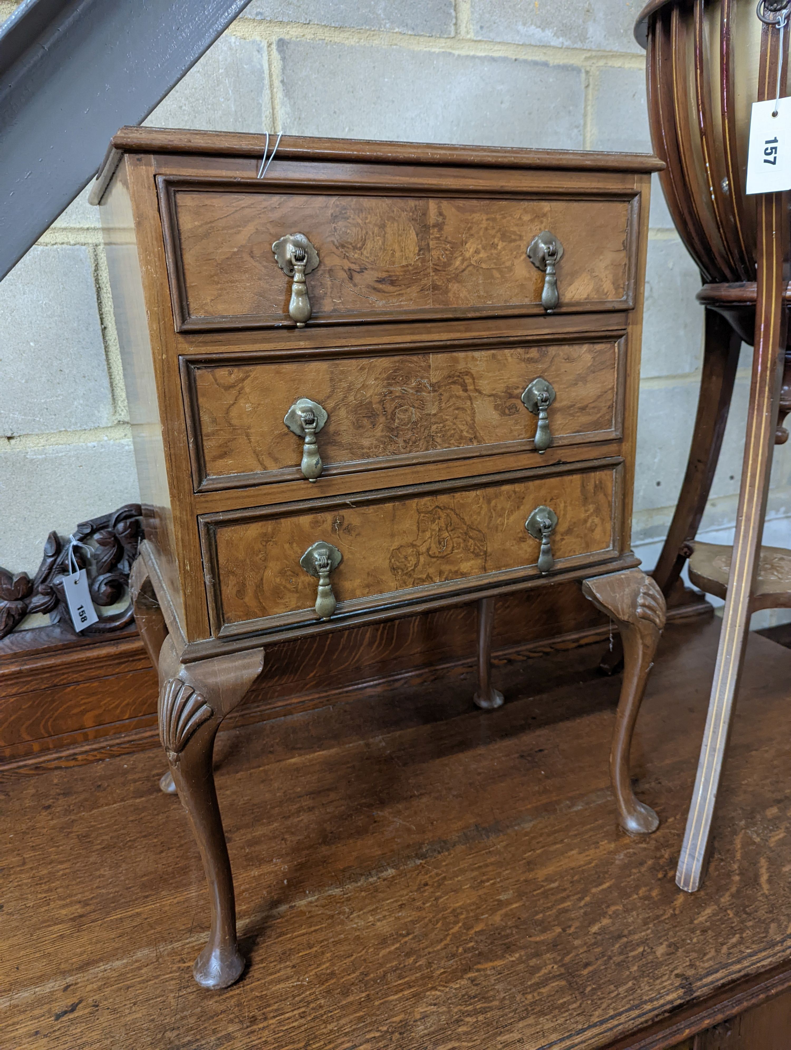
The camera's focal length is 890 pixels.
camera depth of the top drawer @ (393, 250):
80.6 centimeters
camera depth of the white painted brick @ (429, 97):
122.9 centimeters
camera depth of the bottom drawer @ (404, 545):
88.2 centimeters
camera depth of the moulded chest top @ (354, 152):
76.0 centimeters
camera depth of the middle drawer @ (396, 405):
84.1 centimeters
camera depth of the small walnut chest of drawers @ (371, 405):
83.2 centimeters
